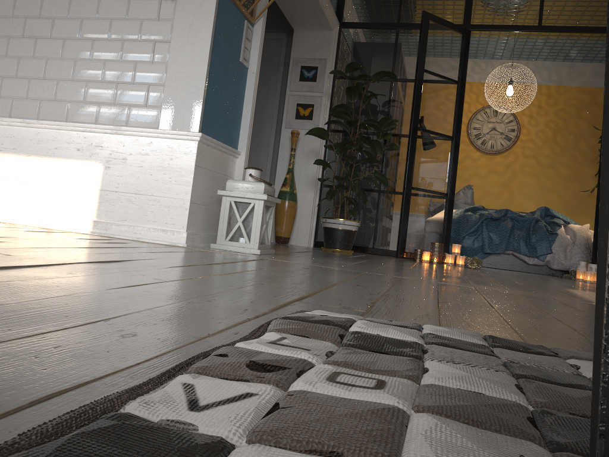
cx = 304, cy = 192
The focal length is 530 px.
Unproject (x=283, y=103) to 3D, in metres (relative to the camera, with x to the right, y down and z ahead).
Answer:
(-0.23, -0.97, 5.73)

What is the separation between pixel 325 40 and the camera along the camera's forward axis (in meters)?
5.42

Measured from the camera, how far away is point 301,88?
5.43 meters

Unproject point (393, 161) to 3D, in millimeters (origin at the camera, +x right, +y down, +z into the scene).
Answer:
(893, -311, 5287)

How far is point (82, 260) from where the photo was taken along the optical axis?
1.48 metres

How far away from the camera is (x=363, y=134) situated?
212 inches

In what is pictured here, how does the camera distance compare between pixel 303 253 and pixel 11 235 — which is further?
pixel 303 253

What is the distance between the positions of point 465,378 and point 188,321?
0.44m

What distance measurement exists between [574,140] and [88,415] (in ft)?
26.5

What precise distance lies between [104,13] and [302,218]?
289 centimetres

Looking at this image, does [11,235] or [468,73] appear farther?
[468,73]

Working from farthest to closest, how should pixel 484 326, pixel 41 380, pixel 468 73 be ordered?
1. pixel 468 73
2. pixel 484 326
3. pixel 41 380

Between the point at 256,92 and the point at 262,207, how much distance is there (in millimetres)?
938

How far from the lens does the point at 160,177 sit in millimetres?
2787

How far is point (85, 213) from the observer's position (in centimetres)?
287

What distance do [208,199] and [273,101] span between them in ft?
10.2

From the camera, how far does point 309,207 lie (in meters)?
5.29

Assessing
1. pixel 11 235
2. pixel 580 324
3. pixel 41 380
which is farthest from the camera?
pixel 11 235

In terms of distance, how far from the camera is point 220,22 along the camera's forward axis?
9.46 ft

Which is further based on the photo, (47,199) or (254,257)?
(47,199)

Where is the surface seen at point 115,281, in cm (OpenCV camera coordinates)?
(-41, 19, 114)

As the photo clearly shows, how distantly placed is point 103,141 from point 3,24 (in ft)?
3.28

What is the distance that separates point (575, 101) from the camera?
24.3 ft
